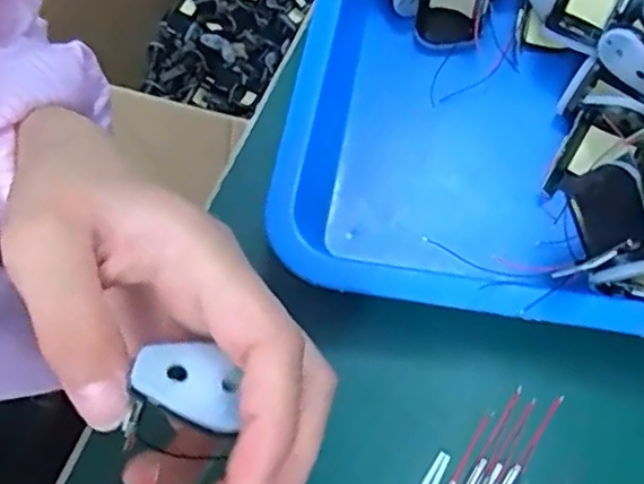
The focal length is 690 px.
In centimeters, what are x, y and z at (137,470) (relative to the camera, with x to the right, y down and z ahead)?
(-5.3, 6.6, 20.6)

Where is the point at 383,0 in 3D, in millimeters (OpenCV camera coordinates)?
(36, -139, 385)

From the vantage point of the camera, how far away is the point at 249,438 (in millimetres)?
169

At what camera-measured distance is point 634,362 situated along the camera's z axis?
0.925 ft

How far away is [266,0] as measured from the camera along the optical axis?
1.11 metres

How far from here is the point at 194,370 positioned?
7.40 inches

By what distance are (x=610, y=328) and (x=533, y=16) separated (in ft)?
0.60

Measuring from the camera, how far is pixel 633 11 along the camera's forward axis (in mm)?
336

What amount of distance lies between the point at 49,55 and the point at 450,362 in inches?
8.93

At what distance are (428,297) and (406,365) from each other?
3.5 centimetres

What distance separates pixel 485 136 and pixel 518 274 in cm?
9.3

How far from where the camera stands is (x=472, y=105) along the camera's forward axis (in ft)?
1.16

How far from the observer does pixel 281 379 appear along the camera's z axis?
0.17 metres

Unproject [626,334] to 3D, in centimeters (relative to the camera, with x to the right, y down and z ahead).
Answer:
(12.3, 3.7, 27.4)

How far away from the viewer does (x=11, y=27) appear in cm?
36.4

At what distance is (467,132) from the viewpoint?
13.91 inches
